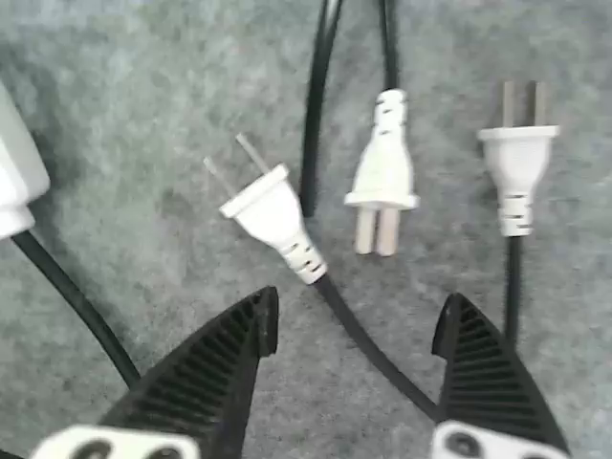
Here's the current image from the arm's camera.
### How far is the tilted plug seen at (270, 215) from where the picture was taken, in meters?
The depth is 0.136m.

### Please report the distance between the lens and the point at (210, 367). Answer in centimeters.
Depth: 9.6cm.

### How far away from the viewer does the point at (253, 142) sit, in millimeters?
Around 144mm.

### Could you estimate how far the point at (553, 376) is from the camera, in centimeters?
18.8cm, roughly.

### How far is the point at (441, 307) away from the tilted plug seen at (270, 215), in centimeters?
Around 8.0cm, point to point.

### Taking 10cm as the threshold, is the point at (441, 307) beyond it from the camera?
Yep

